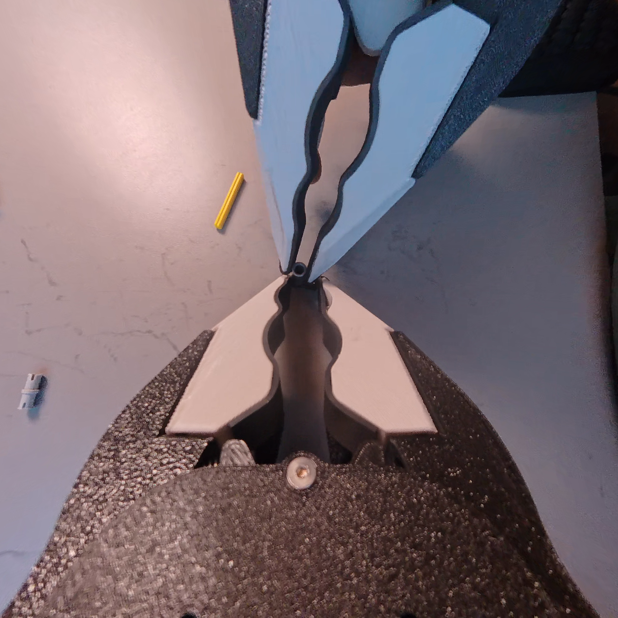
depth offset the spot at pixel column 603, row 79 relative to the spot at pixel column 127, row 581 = 17 cm
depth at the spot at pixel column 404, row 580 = 4 cm
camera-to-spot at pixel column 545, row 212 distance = 19 cm
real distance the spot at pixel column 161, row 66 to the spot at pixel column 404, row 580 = 27 cm
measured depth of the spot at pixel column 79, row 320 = 14 cm
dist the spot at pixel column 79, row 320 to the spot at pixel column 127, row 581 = 14 cm
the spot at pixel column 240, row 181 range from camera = 16 cm
